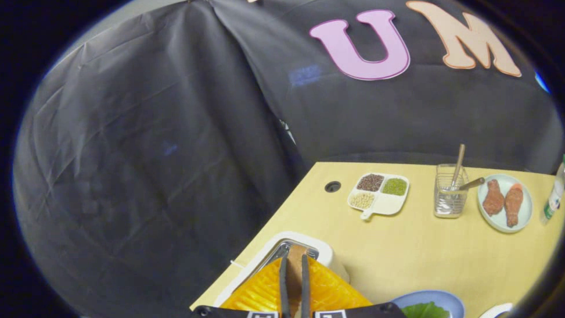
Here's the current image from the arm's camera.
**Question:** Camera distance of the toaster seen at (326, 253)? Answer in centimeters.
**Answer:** 21.1 cm from the camera.

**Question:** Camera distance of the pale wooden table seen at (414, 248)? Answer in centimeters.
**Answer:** 28.6 cm from the camera.

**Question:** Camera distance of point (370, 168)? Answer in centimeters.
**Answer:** 59.5 cm from the camera.

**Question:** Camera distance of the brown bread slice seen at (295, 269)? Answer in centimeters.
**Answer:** 11.3 cm from the camera.

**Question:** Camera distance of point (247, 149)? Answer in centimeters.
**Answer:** 74.6 cm from the camera.

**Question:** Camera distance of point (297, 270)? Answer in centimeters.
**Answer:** 11.3 cm from the camera.

